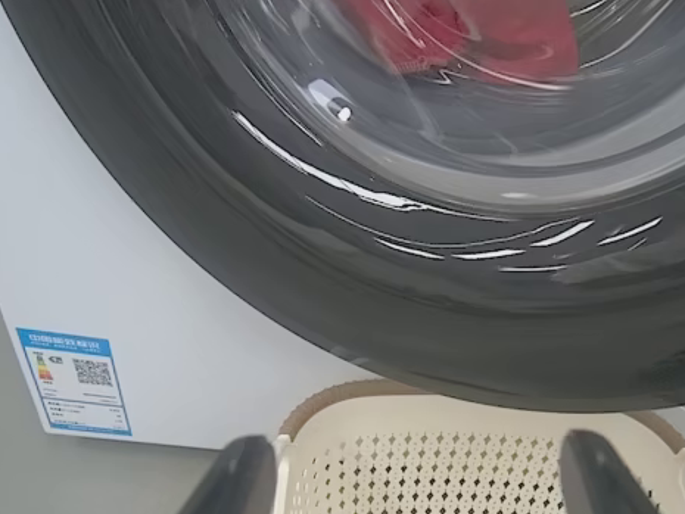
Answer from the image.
camera-to-washing machine at (62, 246) distance	50.0 centimeters
measured depth of point (277, 361)	53.7 centimeters
depth to point (168, 393)	57.0 centimeters
measured distance the washing machine at (62, 246) to point (145, 413)	15.8 centimeters
